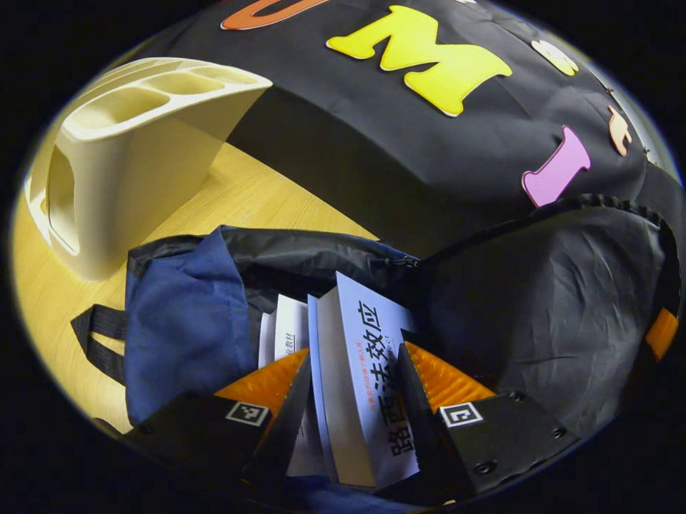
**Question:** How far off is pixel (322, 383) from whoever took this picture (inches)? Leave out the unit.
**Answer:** 4.4

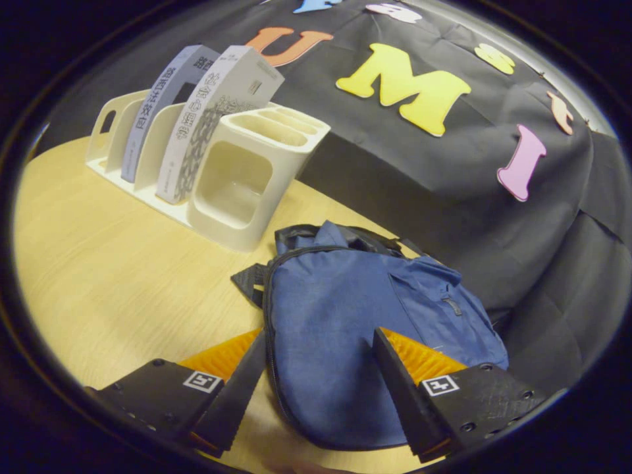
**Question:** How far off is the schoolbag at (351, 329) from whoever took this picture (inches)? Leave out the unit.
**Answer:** 6.4

